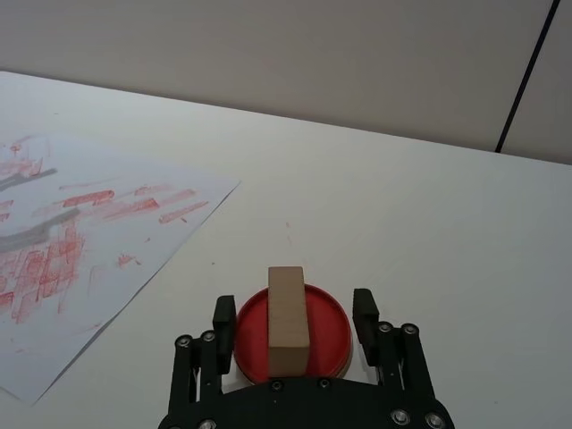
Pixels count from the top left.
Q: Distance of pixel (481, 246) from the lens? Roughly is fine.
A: 0.24 m.
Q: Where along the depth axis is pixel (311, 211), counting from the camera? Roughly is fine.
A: 0.28 m.
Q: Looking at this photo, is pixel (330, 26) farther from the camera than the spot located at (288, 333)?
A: Yes.
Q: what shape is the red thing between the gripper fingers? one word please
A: round
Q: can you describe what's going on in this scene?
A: a black two-fingered gripper is positioned around a round red object with a tan rectangular block on top, on a white surface. off to the left there's a sheet of white paper covered in red and grey streaks. a plain pale wall or panel runs along the back.
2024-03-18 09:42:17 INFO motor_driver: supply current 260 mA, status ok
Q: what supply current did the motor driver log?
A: 260 mA
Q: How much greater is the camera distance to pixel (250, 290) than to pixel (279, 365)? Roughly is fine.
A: 0.07 m.
